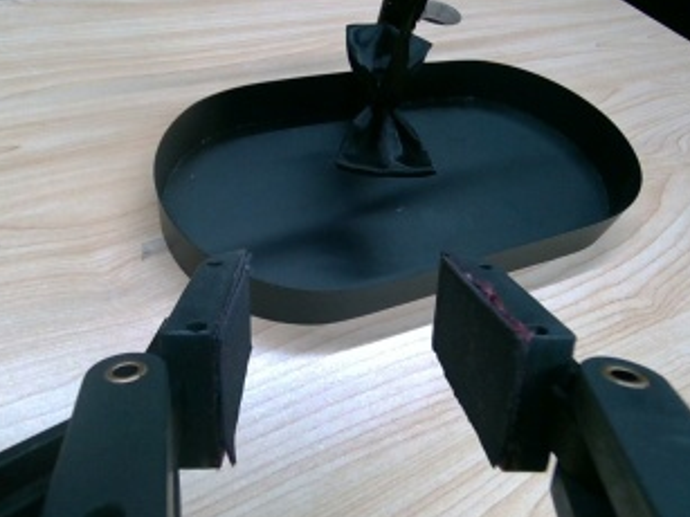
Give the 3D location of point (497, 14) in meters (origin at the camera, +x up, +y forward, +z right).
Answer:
(0.237, 0.491, 0.147)

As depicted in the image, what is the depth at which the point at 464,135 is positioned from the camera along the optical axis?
349 mm

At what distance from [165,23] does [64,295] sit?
0.840 feet

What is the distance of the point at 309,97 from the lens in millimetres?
311

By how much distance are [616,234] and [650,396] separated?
28.4 centimetres

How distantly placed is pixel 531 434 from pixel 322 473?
0.133 m

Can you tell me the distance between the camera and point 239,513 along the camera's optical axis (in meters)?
0.176

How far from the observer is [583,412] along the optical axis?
0.228 feet

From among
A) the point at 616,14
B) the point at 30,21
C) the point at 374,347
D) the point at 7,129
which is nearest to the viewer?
the point at 374,347

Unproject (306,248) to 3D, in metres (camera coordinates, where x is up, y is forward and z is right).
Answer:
(0.005, 0.258, -0.021)

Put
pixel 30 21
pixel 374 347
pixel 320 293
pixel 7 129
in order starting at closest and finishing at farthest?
pixel 320 293 → pixel 374 347 → pixel 7 129 → pixel 30 21

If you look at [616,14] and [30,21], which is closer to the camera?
[30,21]

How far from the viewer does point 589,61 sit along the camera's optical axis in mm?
465

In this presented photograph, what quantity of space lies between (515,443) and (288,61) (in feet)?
1.145

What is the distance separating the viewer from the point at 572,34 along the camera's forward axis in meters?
0.492

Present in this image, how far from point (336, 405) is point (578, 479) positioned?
149 mm

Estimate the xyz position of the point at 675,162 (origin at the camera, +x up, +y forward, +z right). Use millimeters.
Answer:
(70, 385, 242)

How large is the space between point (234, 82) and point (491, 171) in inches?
7.34

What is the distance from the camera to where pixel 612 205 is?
330mm

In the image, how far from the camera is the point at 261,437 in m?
0.195

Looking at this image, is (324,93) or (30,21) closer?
(324,93)

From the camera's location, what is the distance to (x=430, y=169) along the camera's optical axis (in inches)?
9.43

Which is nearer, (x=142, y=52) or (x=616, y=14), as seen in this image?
(x=142, y=52)
